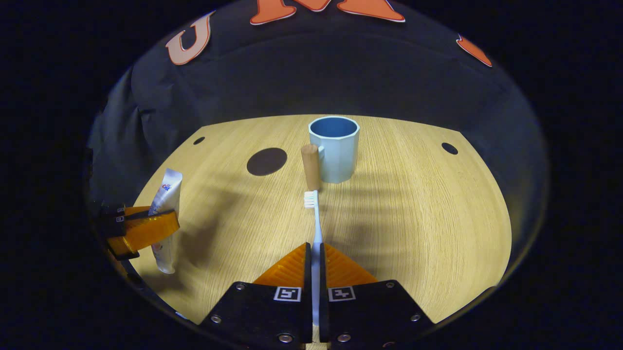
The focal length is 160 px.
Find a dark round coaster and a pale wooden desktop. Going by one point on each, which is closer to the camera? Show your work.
Dark round coaster: pixel (266, 162), depth ≈ 33.1 cm
Pale wooden desktop: pixel (413, 233), depth ≈ 18.8 cm
Compare the depths: 18.8 < 33.1
Closer: pale wooden desktop
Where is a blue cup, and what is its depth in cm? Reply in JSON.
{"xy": [336, 151], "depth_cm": 21.3}
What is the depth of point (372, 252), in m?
0.180
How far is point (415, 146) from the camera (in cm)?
32.1
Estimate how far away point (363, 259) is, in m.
0.175
